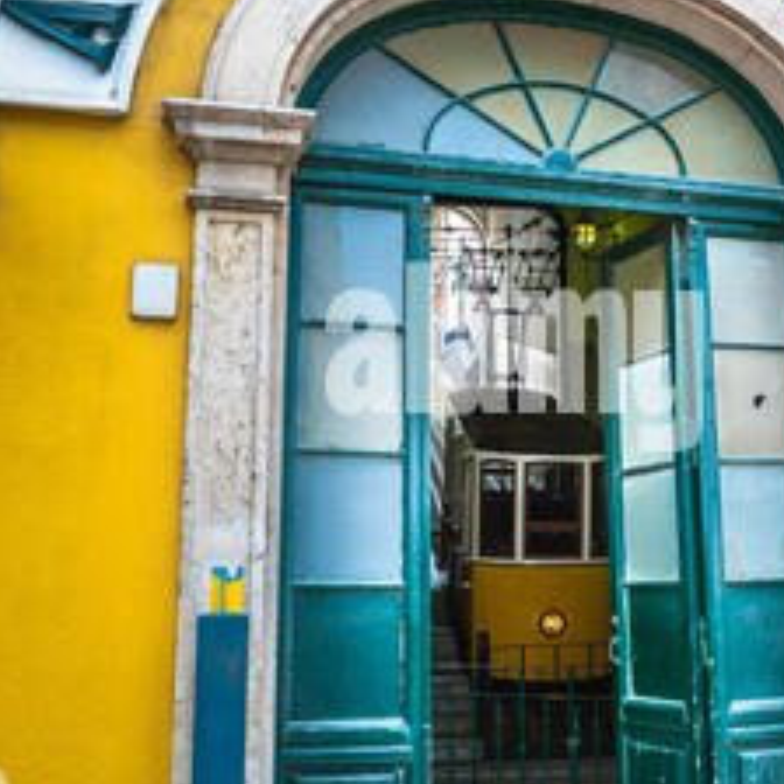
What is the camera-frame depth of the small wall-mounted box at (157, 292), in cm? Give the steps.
Edge pixels: (154, 262), (154, 322)
Real span parallel to the image plane ~ 22.9 cm
Apparent span = 322 - 262 = 60 px
Focal length ~ 1070 px
Depth = focal length * real span / apparent span = 1070 * 22.9 / 60 = 408.4 cm
